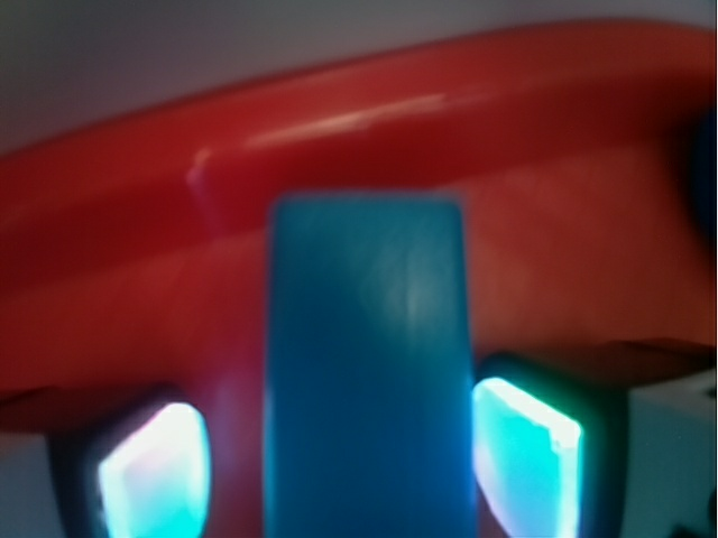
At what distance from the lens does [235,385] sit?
0.257 feet

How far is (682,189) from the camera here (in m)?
0.081

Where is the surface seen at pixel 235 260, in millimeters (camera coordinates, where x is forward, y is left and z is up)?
(81, 23, 3)

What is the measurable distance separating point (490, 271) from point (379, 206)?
34mm

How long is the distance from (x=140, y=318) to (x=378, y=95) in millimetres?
68

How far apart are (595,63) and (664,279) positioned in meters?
0.051

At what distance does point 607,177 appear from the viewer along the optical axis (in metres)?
0.082

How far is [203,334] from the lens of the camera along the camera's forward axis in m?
0.080

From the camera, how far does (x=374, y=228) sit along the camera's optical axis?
0.062m

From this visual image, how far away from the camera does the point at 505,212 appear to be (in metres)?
0.082

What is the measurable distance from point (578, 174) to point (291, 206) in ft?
0.221

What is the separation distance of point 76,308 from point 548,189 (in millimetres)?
111

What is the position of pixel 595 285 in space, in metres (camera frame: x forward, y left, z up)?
(0.080, -0.057, -0.002)

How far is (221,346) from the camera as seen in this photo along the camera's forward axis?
0.079m

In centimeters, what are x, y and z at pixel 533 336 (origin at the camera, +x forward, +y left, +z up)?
(7.9, -4.2, -1.4)

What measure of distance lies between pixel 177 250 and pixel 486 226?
0.226ft

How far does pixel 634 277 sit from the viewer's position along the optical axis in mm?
80

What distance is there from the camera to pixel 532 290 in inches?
3.15
